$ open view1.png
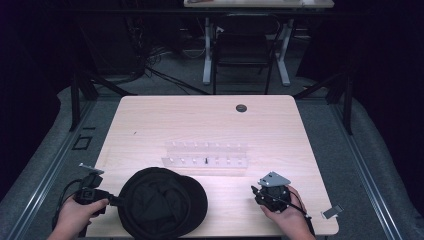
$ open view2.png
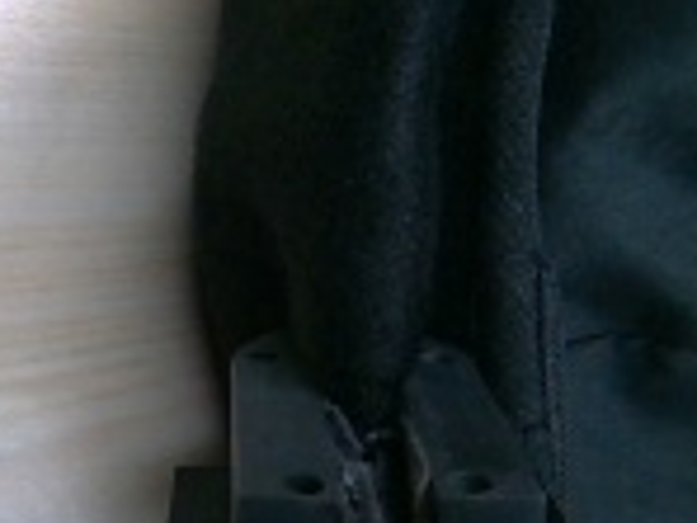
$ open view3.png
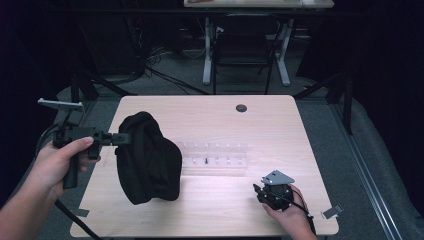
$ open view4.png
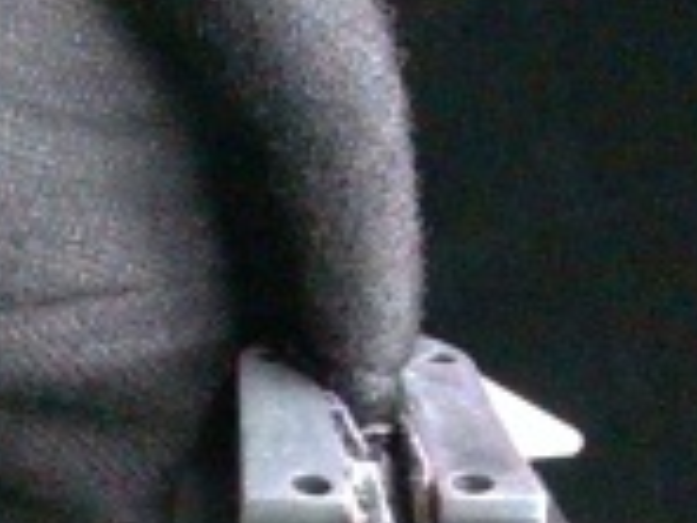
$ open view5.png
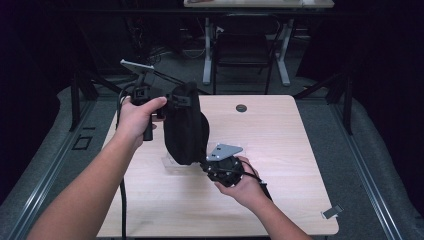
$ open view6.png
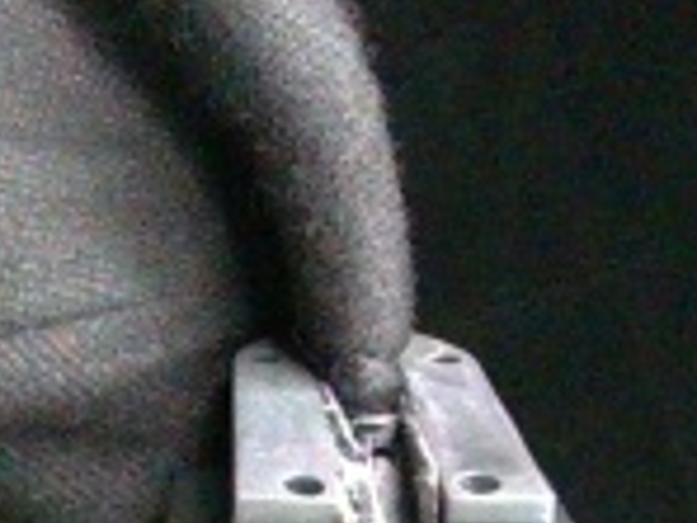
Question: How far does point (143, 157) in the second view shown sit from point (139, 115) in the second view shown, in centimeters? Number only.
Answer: 0.6

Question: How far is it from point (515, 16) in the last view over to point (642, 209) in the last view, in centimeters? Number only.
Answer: 26.7

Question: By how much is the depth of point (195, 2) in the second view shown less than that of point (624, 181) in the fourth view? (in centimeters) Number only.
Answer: 117.1

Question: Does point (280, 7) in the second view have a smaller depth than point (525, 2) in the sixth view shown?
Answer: yes

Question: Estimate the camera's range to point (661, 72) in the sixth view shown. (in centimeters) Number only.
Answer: 115.9

